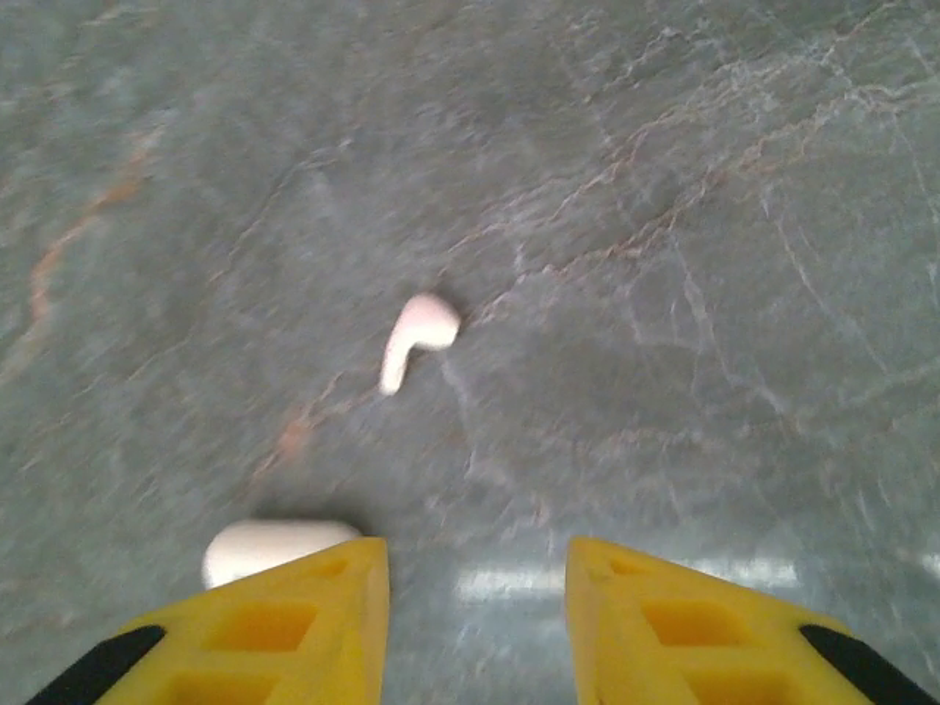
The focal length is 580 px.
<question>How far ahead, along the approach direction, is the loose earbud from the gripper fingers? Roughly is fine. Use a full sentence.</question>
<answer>The fingertips would draw even with the loose earbud after a forward move of 3 inches.</answer>
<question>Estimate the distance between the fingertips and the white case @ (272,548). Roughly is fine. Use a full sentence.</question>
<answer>The white case sits 4 inches from the gripper's fingertips.</answer>
